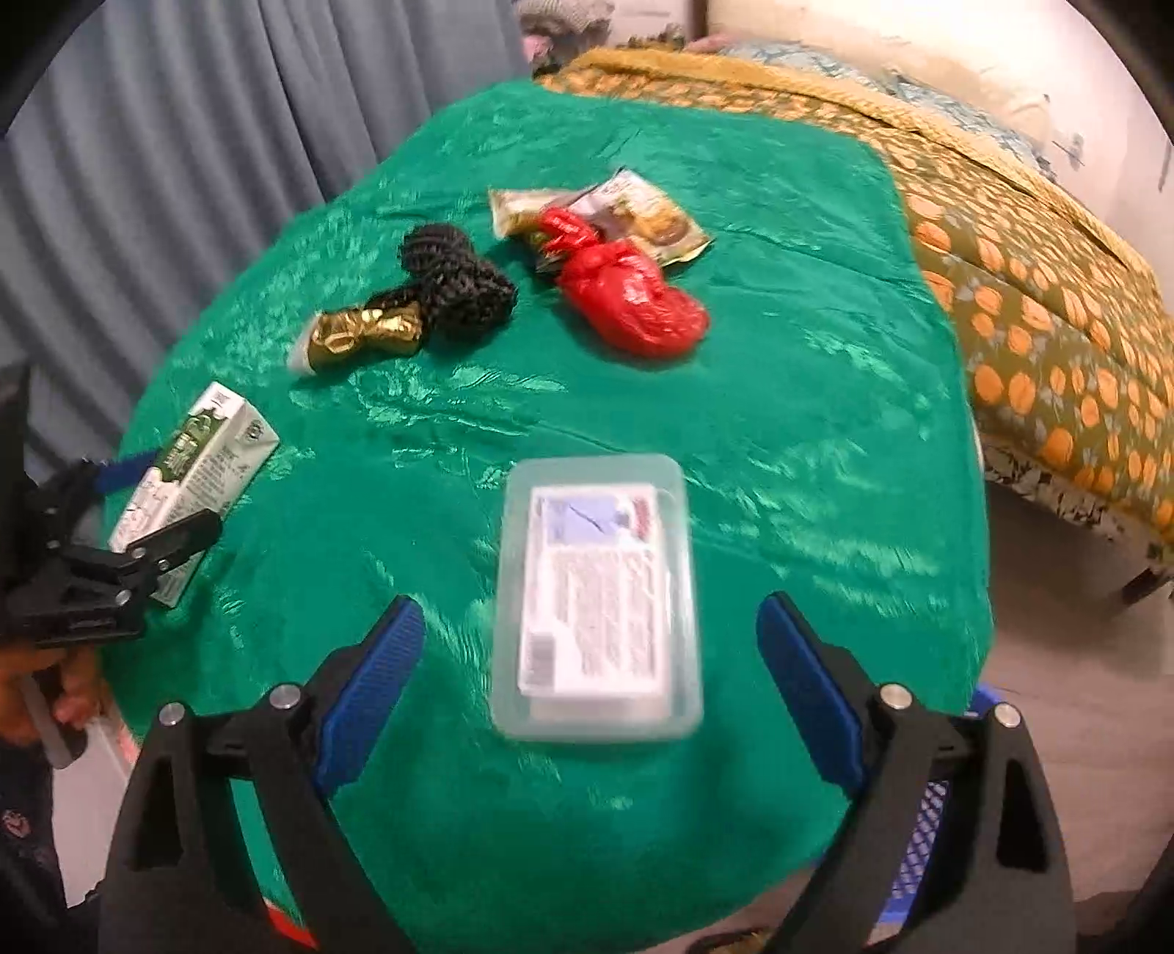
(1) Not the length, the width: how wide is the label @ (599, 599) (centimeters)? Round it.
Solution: 4 centimeters.
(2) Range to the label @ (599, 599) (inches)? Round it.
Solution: 5 inches.
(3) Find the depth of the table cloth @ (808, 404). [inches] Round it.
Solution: 8 inches.
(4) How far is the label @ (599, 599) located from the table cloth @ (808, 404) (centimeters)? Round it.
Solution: 14 centimeters.
